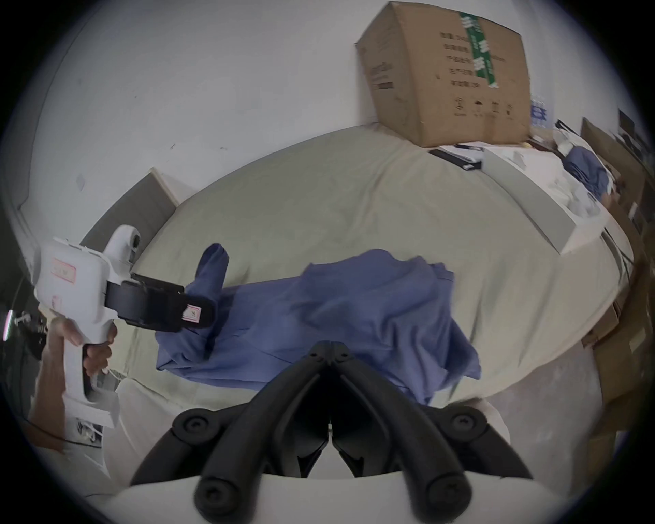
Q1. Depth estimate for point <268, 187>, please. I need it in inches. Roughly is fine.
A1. 23 inches.

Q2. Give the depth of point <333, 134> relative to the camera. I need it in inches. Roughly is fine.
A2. Around 34 inches.

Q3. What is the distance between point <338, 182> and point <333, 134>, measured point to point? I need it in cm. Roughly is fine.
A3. Roughly 63 centimetres.

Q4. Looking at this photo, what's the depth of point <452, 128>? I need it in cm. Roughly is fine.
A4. Estimated at 43 centimetres.

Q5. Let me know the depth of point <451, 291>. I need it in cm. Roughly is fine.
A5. About 18 centimetres.

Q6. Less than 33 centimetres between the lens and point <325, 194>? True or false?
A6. False.

